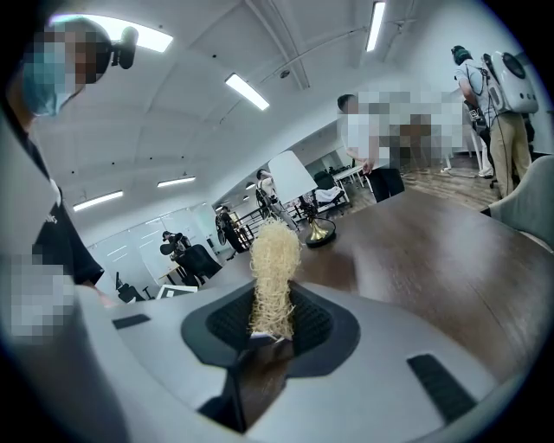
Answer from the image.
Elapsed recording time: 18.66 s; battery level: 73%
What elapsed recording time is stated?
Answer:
18.66 s
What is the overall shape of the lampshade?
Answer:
A tapered cone with a flat top
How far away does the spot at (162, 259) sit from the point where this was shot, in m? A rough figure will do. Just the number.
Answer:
3.1
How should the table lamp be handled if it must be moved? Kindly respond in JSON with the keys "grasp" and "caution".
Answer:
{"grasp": "Hold the lamp by its stem or base and keep it upright", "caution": "Avoid lifting it by the shade, and check for a power cord first"}
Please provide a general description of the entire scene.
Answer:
The photo shows a bright indoor workspace with a white ceiling and strip lights, seen through a wide-angle lens. A gripper is in the foreground at a dark brown table, with a pale, stringy item between its jaws and a lamp standing beyond it. Several people are present in the room, and parts of the image are pixelated.
